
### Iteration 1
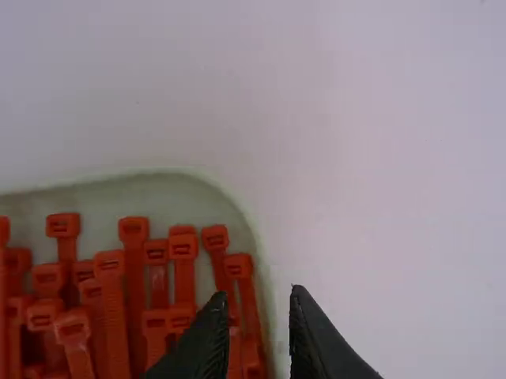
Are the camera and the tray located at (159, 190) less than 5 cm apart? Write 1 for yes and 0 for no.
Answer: 0

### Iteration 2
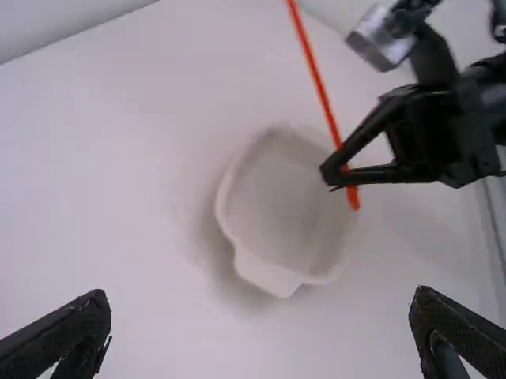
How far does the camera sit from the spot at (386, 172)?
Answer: 23.8 cm
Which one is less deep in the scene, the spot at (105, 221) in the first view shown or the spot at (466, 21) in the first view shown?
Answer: the spot at (105, 221) in the first view shown
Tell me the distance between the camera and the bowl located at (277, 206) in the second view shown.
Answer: 36.0 cm

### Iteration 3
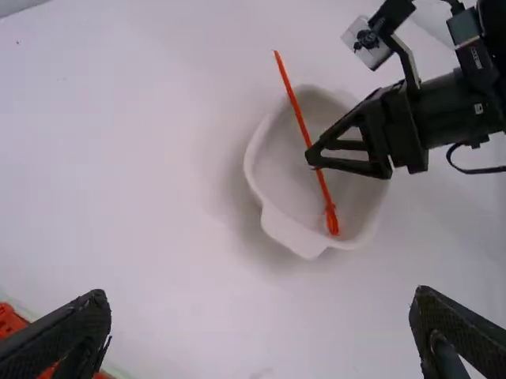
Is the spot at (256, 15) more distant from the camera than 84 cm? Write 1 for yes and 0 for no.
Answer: 0
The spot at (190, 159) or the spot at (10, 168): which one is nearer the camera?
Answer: the spot at (10, 168)
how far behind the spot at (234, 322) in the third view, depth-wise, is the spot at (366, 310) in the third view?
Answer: 5.0 cm
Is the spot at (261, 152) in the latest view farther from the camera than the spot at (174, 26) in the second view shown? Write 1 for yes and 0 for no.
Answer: 0
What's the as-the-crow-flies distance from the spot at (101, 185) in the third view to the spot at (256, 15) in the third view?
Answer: 37.5 cm
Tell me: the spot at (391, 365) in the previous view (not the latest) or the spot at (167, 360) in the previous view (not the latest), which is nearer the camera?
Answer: the spot at (167, 360) in the previous view (not the latest)
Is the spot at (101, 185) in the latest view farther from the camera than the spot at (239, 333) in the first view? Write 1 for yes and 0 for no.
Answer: 1
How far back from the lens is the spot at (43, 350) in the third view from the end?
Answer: 9.6 cm
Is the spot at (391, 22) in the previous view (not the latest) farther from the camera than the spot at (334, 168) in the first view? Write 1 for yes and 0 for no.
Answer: 1
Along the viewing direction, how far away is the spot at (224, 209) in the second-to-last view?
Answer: 28.7 cm
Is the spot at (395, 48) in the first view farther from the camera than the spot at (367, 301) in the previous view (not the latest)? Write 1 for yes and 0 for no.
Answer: 0
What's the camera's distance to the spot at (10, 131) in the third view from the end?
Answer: 11.1 cm
